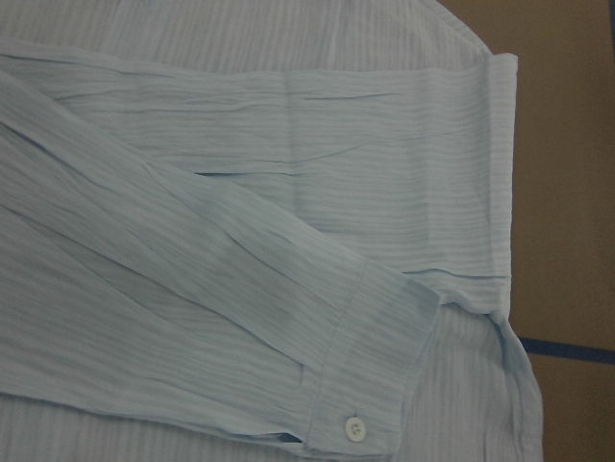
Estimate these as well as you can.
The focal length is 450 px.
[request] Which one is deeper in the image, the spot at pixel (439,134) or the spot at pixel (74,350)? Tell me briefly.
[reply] the spot at pixel (439,134)
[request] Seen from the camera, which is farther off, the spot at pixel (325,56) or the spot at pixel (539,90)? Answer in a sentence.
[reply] It would be the spot at pixel (539,90).
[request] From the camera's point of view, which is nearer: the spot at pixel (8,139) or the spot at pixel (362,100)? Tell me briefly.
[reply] The spot at pixel (8,139), by the look of it.
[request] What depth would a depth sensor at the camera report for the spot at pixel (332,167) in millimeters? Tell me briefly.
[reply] Somewhere near 277 mm.
